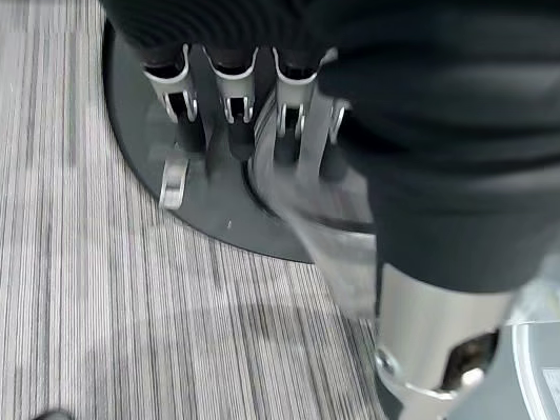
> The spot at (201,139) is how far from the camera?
~169 mm
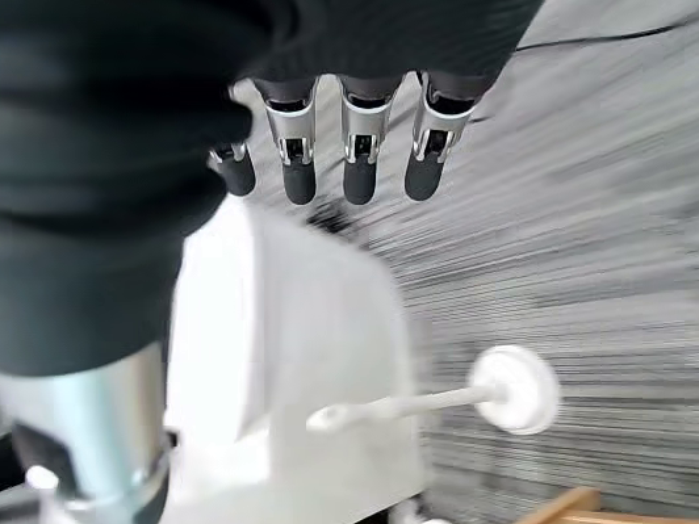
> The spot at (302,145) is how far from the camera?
~153 mm
